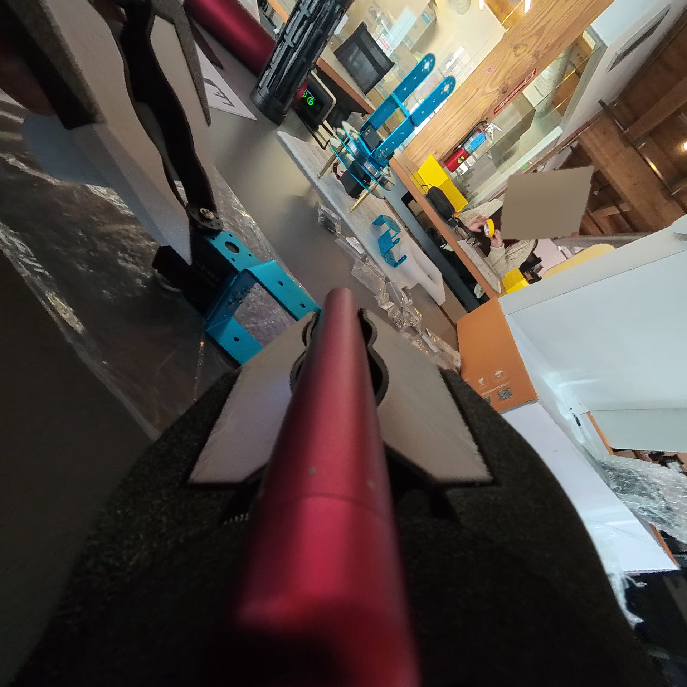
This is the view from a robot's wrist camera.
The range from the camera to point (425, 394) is 8.6 cm.
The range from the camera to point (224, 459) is 6.7 cm.
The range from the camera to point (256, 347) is 19.1 cm.
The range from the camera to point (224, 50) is 46.9 cm.
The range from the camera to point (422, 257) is 59.1 cm.
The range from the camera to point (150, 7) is 12.5 cm.
